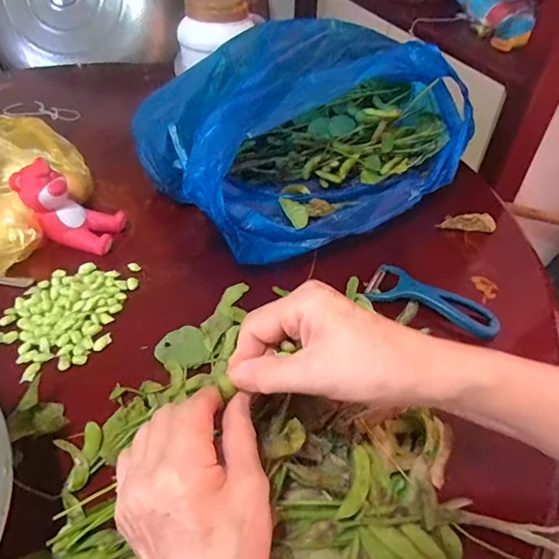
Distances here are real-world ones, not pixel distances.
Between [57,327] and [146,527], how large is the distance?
11.73 inches

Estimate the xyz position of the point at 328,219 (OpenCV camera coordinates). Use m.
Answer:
(0.064, -0.078, 0.595)

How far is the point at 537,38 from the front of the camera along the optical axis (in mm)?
968

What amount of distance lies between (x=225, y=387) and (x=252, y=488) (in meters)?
0.066

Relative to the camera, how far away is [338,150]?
65.8 cm

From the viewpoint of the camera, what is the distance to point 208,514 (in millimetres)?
227

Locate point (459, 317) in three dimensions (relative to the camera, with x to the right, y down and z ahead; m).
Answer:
(0.193, 0.041, 0.494)

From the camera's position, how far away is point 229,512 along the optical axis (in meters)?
0.234

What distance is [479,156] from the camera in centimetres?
116.9

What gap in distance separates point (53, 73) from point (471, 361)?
1130mm

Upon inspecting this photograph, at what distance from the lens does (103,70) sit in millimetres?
1099

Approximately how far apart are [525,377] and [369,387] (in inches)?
3.92

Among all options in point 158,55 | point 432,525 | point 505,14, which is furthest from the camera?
point 158,55

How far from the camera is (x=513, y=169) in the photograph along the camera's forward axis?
1.143 m

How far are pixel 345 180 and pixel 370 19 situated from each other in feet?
3.426

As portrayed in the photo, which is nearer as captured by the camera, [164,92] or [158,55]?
[164,92]

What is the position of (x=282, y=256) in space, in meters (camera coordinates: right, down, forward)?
(0.003, -0.026, 0.527)

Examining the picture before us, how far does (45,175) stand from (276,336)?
39.1cm

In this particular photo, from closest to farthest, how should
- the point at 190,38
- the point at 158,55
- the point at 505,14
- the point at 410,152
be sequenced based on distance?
the point at 410,152, the point at 190,38, the point at 505,14, the point at 158,55

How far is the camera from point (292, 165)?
2.186ft

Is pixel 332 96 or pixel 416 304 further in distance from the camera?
pixel 332 96

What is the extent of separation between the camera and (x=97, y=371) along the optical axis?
44.4 cm

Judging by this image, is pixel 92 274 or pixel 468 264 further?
pixel 468 264
